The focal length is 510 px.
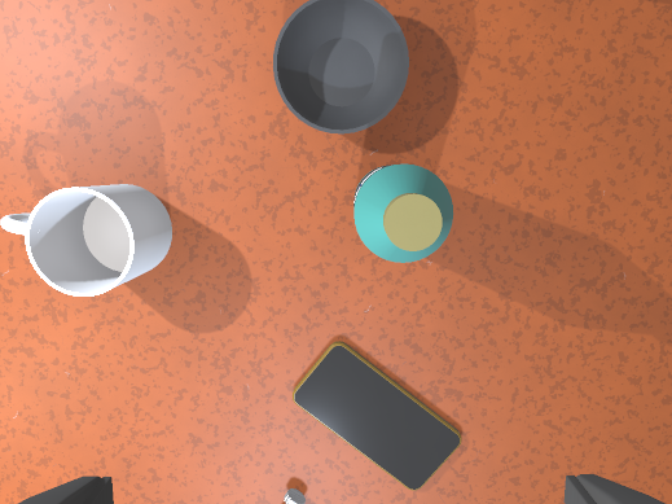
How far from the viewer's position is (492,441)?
0.466 meters

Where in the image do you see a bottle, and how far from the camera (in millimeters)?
[404,214], 264 millimeters

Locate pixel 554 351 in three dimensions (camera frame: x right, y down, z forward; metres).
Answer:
(0.193, 0.088, 0.450)

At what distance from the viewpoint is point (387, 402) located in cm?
45.4

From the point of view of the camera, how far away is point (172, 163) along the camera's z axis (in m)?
0.435

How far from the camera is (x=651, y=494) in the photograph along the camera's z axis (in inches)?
18.45

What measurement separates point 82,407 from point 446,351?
1.111 ft

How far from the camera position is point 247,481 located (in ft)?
1.576

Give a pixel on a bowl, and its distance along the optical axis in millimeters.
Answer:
[341, 62], 413 millimeters

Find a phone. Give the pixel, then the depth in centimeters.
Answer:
(376, 416), 45.7 centimeters

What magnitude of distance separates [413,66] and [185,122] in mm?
196

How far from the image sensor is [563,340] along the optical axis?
448 millimetres

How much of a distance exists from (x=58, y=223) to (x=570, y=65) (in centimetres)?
42.9

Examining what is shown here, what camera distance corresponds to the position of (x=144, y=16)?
0.416 metres

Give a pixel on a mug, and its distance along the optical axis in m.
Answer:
[93,236], 0.443 m

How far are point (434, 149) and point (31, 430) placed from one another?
17.72 inches

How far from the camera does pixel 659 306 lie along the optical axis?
440 millimetres

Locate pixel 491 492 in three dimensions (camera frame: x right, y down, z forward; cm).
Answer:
(14.4, 22.3, 47.4)
